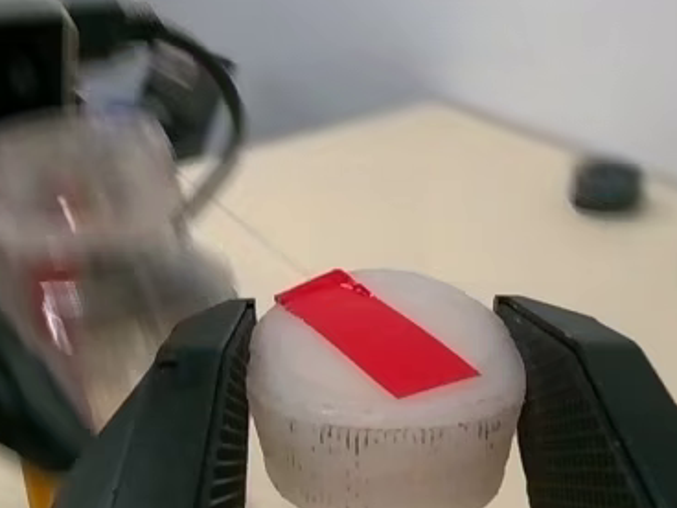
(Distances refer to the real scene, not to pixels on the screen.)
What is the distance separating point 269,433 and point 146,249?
0.07 m

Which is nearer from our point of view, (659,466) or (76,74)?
(659,466)

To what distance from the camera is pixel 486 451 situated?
8.4 centimetres

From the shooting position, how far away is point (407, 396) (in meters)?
0.08

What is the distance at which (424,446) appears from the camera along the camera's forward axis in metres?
0.08

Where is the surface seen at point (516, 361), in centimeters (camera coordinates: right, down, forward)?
(2.2, 1.3, 9.1)

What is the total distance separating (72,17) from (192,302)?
0.311 ft

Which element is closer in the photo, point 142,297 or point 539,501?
point 539,501

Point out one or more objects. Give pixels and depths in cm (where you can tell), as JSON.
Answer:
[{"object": "red band", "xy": [376, 334]}, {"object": "white cap", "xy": [383, 418], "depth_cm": 8.0}]

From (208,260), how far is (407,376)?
0.09m

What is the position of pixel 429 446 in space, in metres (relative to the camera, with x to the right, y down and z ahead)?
(0.010, 0.021, 0.080)

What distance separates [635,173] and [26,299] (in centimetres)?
59.4

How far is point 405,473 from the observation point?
0.269ft

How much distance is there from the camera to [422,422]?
3.13 inches

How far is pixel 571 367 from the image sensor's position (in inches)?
3.15

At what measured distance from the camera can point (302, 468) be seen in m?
0.09

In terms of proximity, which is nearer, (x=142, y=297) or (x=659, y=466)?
(x=659, y=466)

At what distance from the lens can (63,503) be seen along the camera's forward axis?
0.06 m
